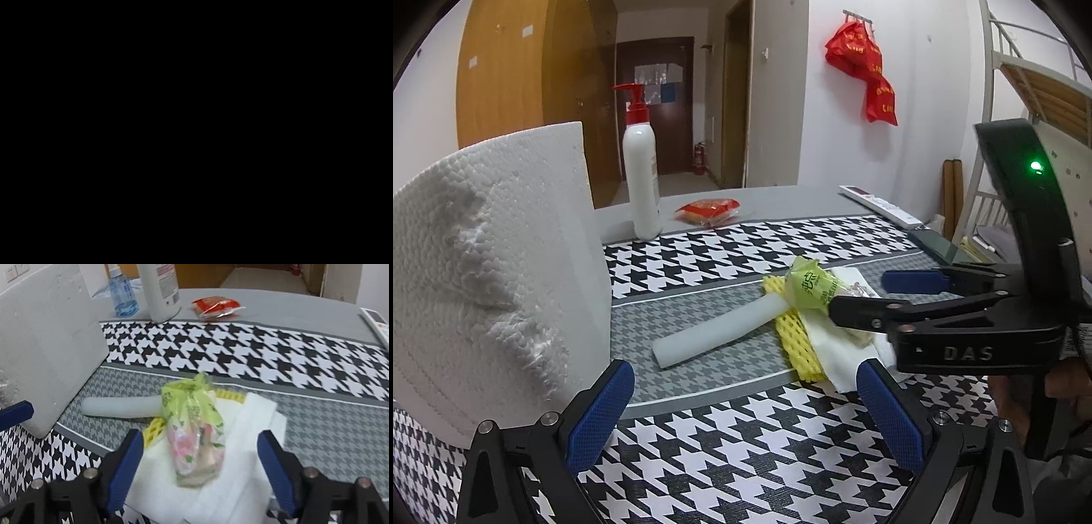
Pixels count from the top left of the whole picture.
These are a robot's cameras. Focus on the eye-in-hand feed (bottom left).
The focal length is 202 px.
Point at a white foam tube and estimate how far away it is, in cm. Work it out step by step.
Pixel: (121, 408)
Edges: (121, 397), (121, 419)
Size in pixels = 419 - 397 = 22 px
Actual size ≈ 2.2 cm
Depth = focal length * actual size / size in pixels = 202 * 2.2 / 22 = 20.2 cm
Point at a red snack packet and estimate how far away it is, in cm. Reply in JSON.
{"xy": [216, 306], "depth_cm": 30.0}
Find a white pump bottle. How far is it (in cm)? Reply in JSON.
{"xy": [159, 277], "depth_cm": 28.2}
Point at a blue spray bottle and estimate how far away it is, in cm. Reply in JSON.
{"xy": [121, 291], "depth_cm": 35.3}
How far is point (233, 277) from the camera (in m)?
2.864
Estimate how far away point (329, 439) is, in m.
0.147
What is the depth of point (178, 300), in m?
0.346
